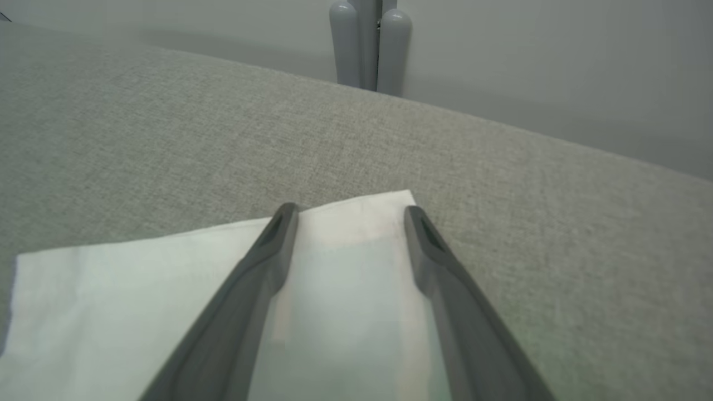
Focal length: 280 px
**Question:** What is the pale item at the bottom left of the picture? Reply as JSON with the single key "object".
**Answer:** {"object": "white cloth"}

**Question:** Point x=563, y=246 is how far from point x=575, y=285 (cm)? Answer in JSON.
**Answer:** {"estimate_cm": 1.5}

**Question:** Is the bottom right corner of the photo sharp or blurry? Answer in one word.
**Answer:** Blurry

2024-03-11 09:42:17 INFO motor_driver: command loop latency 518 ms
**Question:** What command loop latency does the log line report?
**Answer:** The log line reports a command loop latency of 518 ms.

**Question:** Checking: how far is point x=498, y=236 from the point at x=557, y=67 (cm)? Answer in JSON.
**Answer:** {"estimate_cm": 27.6}

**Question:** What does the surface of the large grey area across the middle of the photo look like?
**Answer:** It has a fine, speckled, fabric-like texture.

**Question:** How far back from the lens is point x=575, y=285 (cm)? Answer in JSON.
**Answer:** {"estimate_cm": 10.2}

